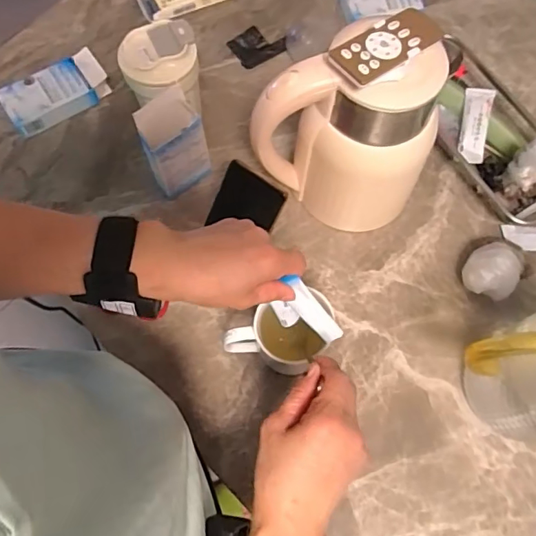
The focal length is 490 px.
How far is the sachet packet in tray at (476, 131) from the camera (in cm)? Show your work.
Endpoints: (483, 88), (469, 164)
Actual size ≈ 10.1 cm
Apparent size = √((483 - 469)² + (164 - 88)²) = 77 px
Depth = focal length · actual size / apparent size = 490 · 10.1 / 77 = 64.3 cm
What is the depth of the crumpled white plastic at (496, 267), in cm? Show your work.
Endpoints: (505, 242), (478, 294)
Actual size ≈ 7.0 cm
Apparent size = √((505 - 478)² + (294 - 242)²) = 59 px
Depth = focal length · actual size / apparent size = 490 · 7.0 / 59 = 58.1 cm
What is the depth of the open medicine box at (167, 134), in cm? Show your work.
Endpoints: (157, 95), (193, 185)
Actual size ≈ 11.9 cm
Apparent size = √((193 - 157)² + (185 - 95)²) = 97 px
Depth = focal length · actual size / apparent size = 490 · 11.9 / 97 = 60.1 cm
